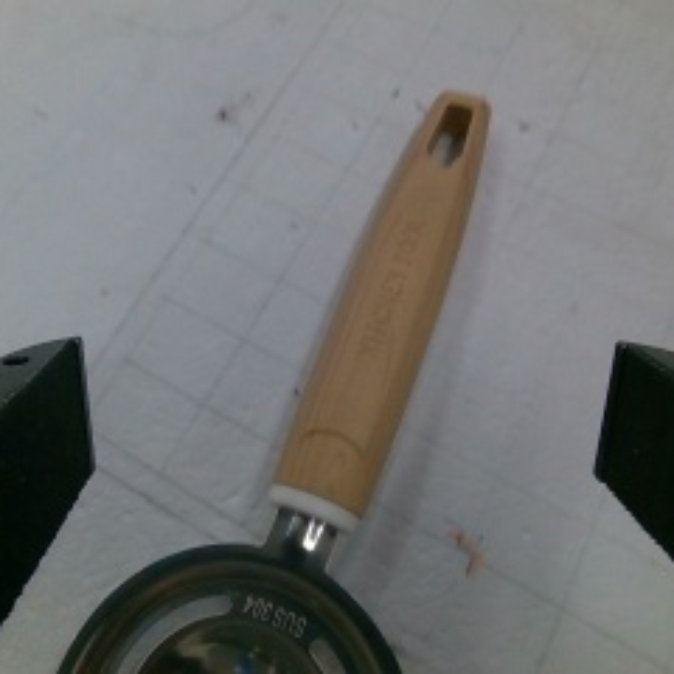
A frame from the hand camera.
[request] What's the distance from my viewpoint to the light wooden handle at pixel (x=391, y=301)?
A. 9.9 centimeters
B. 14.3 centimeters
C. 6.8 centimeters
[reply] B.
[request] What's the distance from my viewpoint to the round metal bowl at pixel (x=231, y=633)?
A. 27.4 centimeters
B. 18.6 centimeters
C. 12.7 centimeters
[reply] C.
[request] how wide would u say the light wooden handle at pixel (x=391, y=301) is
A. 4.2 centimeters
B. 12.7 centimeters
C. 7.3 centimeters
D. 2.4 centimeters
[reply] D.
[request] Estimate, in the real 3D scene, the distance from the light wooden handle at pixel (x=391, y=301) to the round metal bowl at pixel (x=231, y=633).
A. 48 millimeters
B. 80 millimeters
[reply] B.
